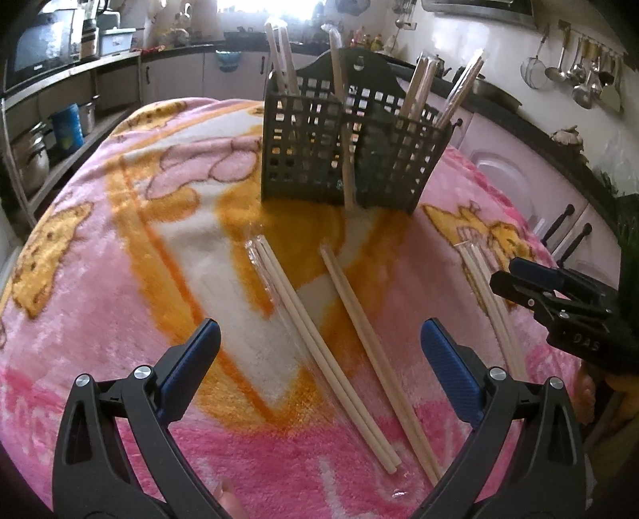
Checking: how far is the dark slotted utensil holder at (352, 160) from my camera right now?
22.3 cm.
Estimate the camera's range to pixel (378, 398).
13.0 cm.
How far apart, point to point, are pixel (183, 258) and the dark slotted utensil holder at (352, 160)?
17.4 cm.
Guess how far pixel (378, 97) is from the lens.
23.5 cm.
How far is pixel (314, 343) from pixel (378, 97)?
26.2 cm.
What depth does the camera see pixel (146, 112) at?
37.1 cm.
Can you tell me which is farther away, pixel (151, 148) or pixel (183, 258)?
Pixel (151, 148).
